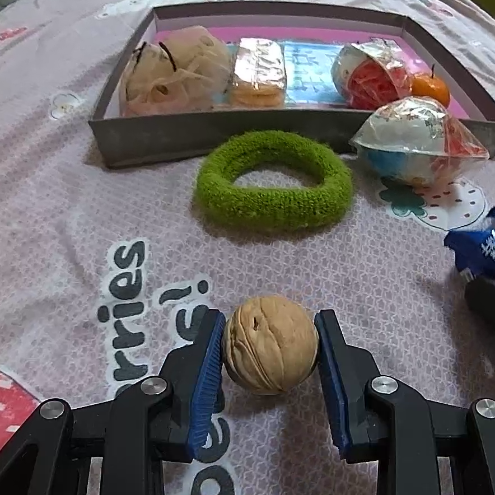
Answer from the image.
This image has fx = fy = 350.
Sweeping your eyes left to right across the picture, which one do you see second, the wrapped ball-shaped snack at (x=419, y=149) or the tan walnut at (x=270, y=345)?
the wrapped ball-shaped snack
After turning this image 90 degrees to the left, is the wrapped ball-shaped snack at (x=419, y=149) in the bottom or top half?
top
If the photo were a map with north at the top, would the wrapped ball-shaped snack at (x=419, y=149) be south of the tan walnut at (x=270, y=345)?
no
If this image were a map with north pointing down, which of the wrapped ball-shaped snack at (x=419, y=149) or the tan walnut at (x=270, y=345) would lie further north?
the tan walnut
